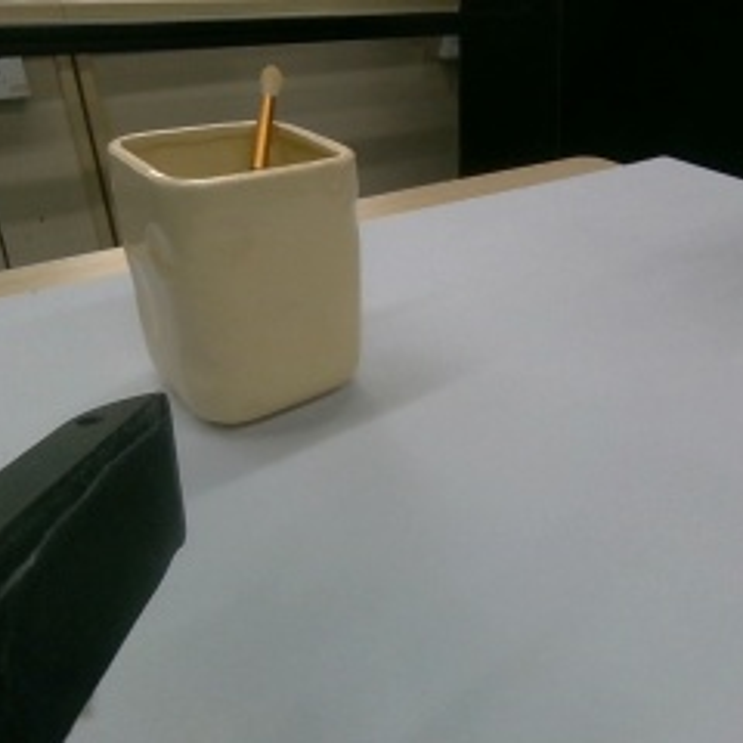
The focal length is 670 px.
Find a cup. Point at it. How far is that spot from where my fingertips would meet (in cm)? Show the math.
Where the fingertips would meet: at (492, 415), depth ≈ 11.4 cm
Cup: at (239, 236), depth ≈ 24.6 cm
Ahead = object depth - fingertip depth = 24.6 - 11.4 = 13.2 cm
Right of the fingertips ≈ -8.1 cm
Down from the fingertips ≈ -5.7 cm
Total distance = √(ahead² + right² + down²) = √(13.2² + (-8.1)² + (-5.7)²) = 16.5 cm
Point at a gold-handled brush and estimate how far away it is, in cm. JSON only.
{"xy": [270, 78], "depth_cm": 30.7}
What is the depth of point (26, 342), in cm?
35.0
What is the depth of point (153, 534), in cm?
8.0
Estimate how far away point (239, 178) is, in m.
0.238
